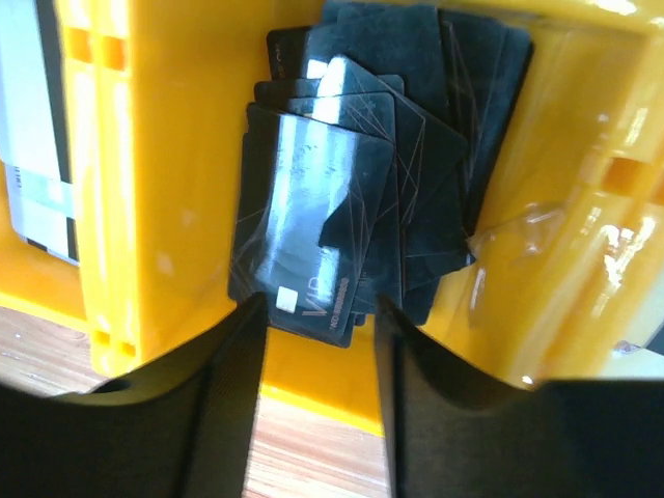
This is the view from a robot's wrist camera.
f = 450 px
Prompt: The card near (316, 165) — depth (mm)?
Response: 160mm

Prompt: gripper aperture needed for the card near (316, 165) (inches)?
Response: 2.0in

